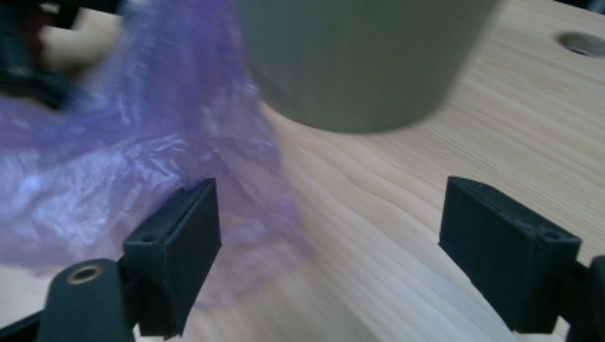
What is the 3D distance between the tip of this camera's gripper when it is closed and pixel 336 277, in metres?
0.053

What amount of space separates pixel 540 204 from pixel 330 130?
12.7 cm

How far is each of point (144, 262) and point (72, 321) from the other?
0.051 feet

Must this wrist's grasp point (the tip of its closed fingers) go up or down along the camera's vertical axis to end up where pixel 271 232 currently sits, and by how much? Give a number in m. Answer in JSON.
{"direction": "down", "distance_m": 0.025}

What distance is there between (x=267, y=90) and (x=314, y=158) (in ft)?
0.195

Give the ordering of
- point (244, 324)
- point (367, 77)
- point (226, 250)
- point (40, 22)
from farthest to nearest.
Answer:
point (40, 22)
point (367, 77)
point (226, 250)
point (244, 324)

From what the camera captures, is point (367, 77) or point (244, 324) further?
point (367, 77)

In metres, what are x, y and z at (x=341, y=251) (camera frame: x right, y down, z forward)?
(0.019, 0.039, 0.152)

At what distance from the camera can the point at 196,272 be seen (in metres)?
0.078

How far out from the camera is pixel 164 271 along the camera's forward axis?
63mm

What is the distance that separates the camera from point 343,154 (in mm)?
194

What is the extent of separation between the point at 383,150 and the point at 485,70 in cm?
14.0

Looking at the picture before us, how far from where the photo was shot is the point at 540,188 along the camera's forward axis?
178 mm

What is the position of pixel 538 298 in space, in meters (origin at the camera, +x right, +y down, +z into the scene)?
(0.051, 0.028, 0.067)

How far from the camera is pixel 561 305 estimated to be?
66mm

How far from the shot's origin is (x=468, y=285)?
5.57 inches

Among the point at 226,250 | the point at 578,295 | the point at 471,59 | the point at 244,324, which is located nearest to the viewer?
the point at 578,295

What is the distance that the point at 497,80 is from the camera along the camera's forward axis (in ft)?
0.819

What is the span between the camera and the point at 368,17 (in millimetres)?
145

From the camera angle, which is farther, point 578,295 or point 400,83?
point 400,83

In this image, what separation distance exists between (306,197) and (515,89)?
7.74 inches

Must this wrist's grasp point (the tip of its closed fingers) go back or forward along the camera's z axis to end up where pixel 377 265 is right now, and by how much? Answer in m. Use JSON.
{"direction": "forward", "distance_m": 0.035}

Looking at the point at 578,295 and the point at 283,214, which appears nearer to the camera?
the point at 578,295

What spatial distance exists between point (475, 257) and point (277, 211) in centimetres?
10.2

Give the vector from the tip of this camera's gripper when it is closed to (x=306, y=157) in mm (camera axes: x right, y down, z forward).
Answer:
(-6, -15, 79)

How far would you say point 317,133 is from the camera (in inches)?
8.10

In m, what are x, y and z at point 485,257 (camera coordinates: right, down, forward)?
(0.047, 0.022, 0.079)
